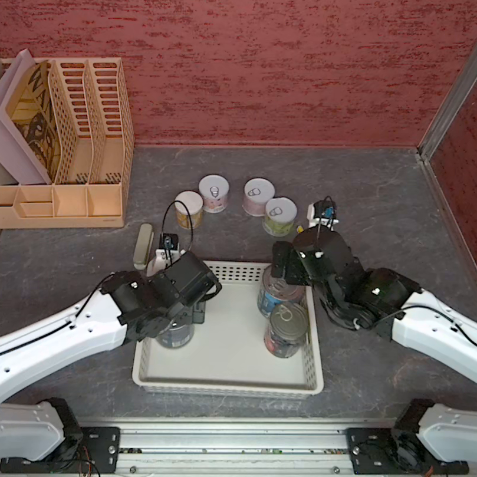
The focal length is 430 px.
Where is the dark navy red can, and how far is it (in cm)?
(288, 331), 79.2 cm
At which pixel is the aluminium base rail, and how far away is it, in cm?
(145, 466), 74.5 cm
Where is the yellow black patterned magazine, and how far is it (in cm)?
(33, 109), 100.8 cm
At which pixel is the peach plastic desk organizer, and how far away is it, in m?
(52, 141), 1.078 m
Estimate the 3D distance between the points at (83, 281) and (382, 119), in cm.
90.1
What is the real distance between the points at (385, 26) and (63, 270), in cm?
92.9
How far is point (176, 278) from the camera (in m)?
0.60
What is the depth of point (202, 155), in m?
1.22
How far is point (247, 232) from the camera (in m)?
1.05
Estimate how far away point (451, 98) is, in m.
1.11
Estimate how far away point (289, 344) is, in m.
0.80
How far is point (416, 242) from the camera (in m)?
1.04
